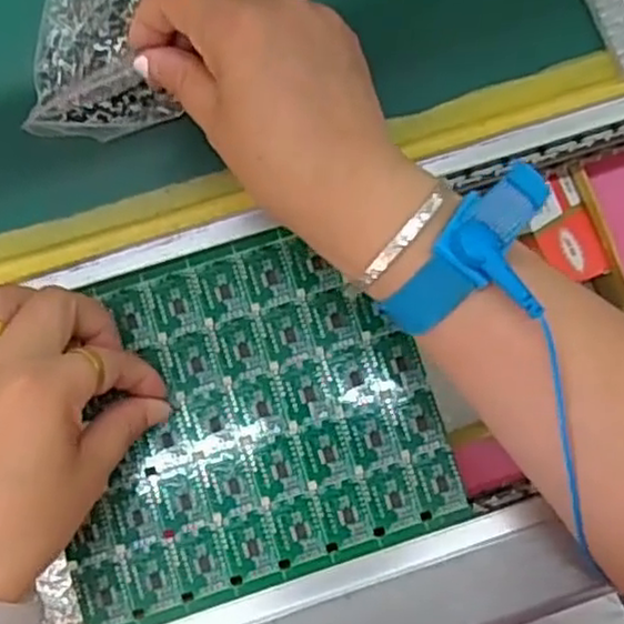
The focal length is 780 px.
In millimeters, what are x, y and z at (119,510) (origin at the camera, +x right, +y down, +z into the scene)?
(-84, 87, 338)

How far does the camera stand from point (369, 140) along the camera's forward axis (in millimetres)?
282

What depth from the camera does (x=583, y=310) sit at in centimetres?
27.9

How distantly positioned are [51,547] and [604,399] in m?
0.20

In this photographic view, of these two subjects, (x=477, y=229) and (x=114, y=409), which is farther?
(x=114, y=409)

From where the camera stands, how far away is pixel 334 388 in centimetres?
35.1

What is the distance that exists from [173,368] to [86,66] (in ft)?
0.47

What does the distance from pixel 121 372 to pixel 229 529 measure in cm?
8.6

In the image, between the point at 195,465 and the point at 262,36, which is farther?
the point at 195,465

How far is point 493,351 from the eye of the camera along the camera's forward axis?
0.28 meters

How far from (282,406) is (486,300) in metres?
0.12

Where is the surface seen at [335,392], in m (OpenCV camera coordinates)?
(0.011, 0.036, 0.350)

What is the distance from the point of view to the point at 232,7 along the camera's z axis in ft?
0.89

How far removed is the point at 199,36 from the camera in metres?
0.28

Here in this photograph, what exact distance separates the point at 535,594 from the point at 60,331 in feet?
0.74

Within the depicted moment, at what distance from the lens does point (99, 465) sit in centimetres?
29.7

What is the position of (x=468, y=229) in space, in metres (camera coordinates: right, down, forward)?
(0.054, -0.029, 0.271)

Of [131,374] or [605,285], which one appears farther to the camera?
[605,285]

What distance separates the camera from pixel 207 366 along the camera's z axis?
1.146 ft

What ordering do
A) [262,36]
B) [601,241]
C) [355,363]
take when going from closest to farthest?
[262,36], [355,363], [601,241]

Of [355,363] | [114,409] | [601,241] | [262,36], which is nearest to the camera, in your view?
[262,36]

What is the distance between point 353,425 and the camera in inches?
13.72
